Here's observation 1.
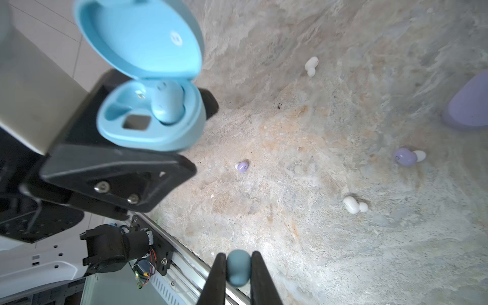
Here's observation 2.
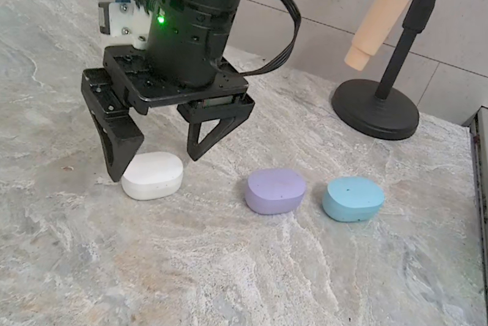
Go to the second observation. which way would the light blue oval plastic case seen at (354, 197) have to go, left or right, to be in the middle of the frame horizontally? left
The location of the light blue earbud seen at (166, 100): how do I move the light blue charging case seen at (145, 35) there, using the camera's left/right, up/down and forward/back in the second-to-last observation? 1.2 centimetres right, 3.1 centimetres down, 0.3 centimetres back
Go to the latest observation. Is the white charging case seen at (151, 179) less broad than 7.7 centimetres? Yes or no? yes
